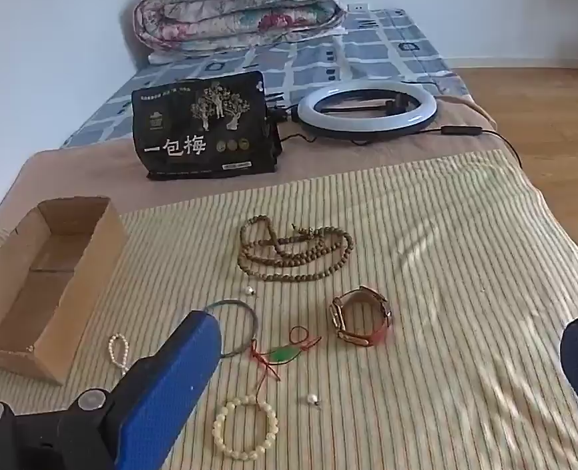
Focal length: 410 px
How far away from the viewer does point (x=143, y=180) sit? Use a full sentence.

From the lens, point (x=143, y=180) is about 676 mm away.

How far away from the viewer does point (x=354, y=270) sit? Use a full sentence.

From the lens, point (x=354, y=270) is about 440 mm away.

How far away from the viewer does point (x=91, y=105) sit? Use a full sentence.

From the lens, point (x=91, y=105) is about 1078 mm away.

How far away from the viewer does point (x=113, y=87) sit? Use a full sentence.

From the lens, point (x=113, y=87) is about 1191 mm away.

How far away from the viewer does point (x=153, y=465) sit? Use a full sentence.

From the lens, point (x=153, y=465) is about 77 mm away.

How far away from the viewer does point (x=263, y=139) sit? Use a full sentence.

From the lens, point (x=263, y=139) is about 595 mm away.

